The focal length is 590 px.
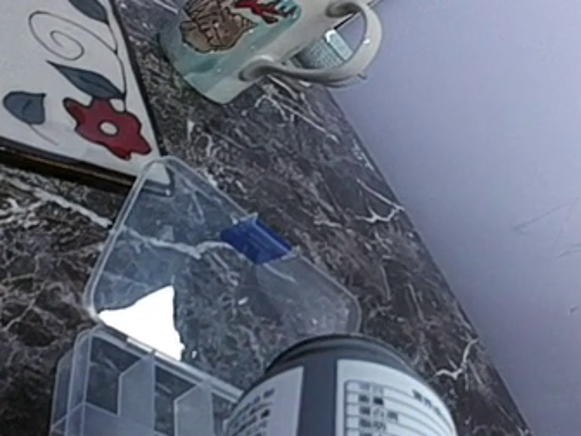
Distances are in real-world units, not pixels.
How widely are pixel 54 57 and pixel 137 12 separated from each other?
0.156 m

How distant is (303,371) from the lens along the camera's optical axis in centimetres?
11.4

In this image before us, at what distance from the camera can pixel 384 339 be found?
0.407 m

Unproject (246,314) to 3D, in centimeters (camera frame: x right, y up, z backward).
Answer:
(-2.2, -4.6, -28.5)

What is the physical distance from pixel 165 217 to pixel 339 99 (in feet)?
1.964

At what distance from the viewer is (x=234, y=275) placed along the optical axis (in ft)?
0.976

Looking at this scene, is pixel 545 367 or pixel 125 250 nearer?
pixel 125 250

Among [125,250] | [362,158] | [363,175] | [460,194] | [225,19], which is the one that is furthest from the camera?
[460,194]

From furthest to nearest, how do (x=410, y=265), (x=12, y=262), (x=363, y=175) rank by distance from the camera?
(x=363, y=175)
(x=410, y=265)
(x=12, y=262)

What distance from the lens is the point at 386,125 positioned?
2.624 feet

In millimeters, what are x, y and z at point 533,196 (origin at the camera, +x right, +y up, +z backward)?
(297, 32, -689)

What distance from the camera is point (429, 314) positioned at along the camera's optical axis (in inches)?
20.84

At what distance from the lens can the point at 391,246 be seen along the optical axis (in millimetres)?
553

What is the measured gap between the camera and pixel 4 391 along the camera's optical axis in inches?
6.05

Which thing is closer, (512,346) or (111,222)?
(111,222)

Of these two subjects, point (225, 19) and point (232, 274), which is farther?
point (225, 19)

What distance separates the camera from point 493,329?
2.279 ft

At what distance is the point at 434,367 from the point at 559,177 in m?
0.350

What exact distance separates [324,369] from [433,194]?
2.200 feet

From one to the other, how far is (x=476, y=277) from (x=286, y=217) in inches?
15.82

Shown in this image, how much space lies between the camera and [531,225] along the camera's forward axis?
68.7 centimetres

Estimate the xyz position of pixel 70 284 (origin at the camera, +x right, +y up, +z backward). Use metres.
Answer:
(-0.079, -0.022, -0.202)

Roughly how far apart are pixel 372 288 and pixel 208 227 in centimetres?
18.5
